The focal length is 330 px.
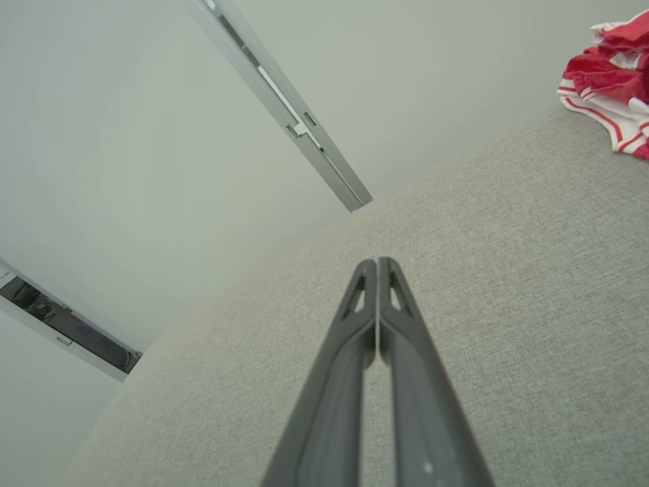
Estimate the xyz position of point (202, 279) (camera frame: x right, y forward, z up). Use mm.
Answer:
(-374, 1084, -112)

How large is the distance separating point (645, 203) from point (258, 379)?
0.353m

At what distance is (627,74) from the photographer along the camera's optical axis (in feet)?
0.777

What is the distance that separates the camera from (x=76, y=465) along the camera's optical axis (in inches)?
20.30

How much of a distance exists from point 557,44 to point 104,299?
1450 millimetres

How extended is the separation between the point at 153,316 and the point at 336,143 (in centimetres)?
87.8

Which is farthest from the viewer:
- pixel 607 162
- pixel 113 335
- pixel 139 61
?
pixel 113 335

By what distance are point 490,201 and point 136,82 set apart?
2.656 feet

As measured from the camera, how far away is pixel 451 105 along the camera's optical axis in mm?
702

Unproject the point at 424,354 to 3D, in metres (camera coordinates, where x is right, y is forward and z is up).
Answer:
(0.021, 0.068, -0.023)

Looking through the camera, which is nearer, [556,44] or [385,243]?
[385,243]

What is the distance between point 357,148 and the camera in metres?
0.788

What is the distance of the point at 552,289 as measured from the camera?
198mm

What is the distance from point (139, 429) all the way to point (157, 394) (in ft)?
0.163

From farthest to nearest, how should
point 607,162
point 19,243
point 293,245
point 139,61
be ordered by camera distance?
point 19,243
point 293,245
point 139,61
point 607,162

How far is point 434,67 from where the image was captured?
667 millimetres

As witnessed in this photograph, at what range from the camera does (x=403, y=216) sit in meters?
0.388

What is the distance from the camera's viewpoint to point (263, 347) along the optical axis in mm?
377

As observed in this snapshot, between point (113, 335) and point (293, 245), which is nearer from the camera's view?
point (293, 245)

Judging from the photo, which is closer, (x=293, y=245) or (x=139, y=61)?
(x=139, y=61)

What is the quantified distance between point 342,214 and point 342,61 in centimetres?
36.0

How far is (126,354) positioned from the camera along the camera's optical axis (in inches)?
51.72

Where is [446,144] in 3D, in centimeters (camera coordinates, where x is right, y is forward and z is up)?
(28.4, 74.8, 23.1)
